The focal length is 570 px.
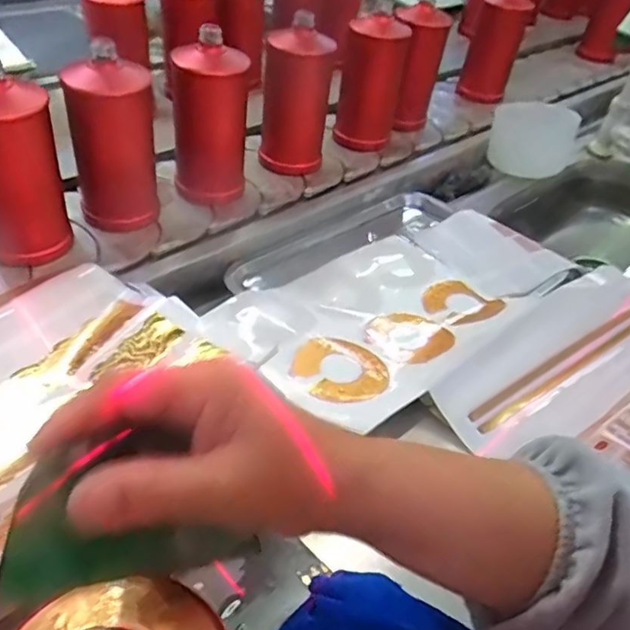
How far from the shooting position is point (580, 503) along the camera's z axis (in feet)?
0.887

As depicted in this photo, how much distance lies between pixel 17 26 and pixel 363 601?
1168 millimetres

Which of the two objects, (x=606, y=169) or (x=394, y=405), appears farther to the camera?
(x=606, y=169)

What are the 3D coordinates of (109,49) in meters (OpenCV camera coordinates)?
(-0.205, -0.264, 0.571)

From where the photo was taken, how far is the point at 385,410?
49.8 cm

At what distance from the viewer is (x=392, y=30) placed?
819 mm

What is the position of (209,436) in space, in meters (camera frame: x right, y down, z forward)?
(-0.041, 0.047, 0.219)

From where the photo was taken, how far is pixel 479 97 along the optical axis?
3.573 ft

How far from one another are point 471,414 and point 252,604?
25.5 cm

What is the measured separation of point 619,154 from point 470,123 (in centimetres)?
26.3

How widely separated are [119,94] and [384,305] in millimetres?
360

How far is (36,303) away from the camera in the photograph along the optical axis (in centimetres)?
50.6

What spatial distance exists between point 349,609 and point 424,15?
32.87 inches

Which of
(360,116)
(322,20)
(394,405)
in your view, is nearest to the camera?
(394,405)

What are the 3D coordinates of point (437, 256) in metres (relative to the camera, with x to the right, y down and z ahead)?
(0.154, -0.074, 0.729)

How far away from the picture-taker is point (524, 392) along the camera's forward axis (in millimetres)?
542

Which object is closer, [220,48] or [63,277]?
[63,277]

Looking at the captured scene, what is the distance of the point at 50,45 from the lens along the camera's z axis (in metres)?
1.006

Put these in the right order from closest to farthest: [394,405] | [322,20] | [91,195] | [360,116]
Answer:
[394,405] → [91,195] → [360,116] → [322,20]

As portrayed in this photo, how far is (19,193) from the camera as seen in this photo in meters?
0.544

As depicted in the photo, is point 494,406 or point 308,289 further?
point 308,289

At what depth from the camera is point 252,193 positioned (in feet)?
2.470

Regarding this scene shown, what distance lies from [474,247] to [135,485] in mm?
604
